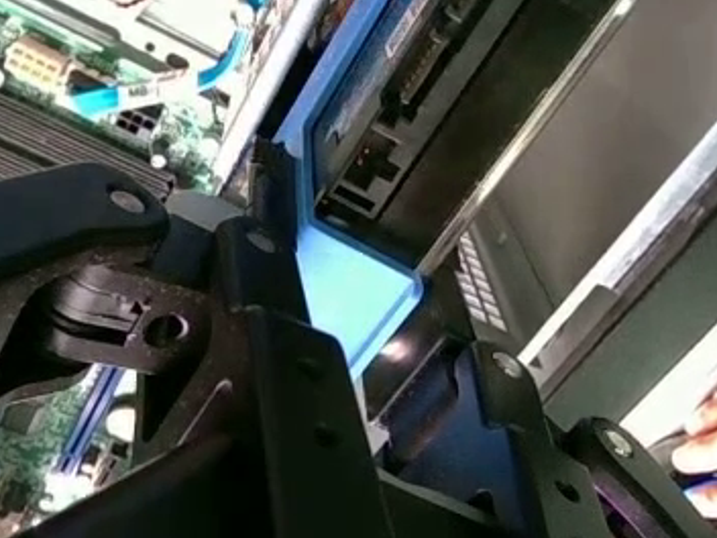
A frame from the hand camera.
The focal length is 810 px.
How far back from the lens is point column 610, row 153 (cm)? Roughly is fine. Answer: 23 cm.
How far does point column 155, row 335 lie from the point of view of this shot (cm)? Roughly is fine. Answer: 11 cm.
Give the depth of point column 243, row 25 relative to the camera. Use cm. Roughly is fine. Answer: 23 cm.
What's the depth of point column 131, row 227 in this frame (cm)? Roughly is fine. Answer: 10 cm.
